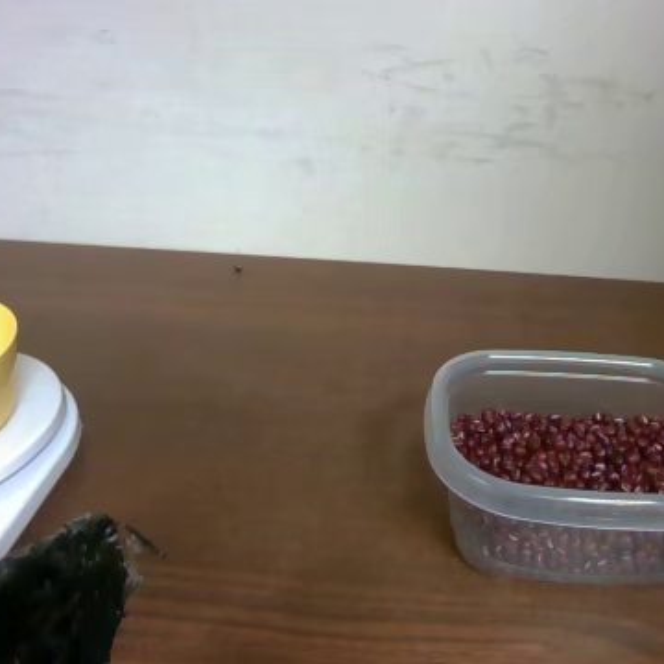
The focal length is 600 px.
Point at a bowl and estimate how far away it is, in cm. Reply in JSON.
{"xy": [545, 533], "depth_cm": 26.5}
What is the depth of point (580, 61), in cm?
53.2
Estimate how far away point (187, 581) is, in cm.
28.1
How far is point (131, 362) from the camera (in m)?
0.44
